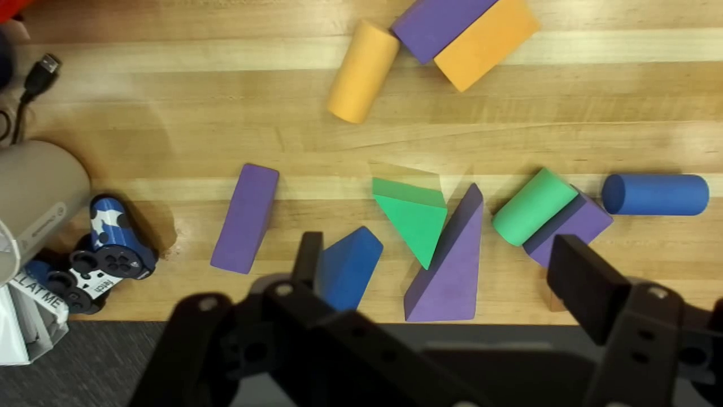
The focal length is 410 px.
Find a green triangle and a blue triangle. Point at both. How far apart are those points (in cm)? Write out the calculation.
Green triangle: at (415, 218), depth ≈ 39.5 cm
Blue triangle: at (355, 262), depth ≈ 41.6 cm
Difference across the image ≈ 7.3 cm
Depth difference = 41.6 - 39.5 = 2.1 cm
Distance = √(difference across the image² + depth difference²) = √(7.3² + 2.1²) = 7.6 cm
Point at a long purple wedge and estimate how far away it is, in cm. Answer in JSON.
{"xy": [452, 277], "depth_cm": 42.3}
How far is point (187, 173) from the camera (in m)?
0.422
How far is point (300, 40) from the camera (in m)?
0.357
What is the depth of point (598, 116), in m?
0.380
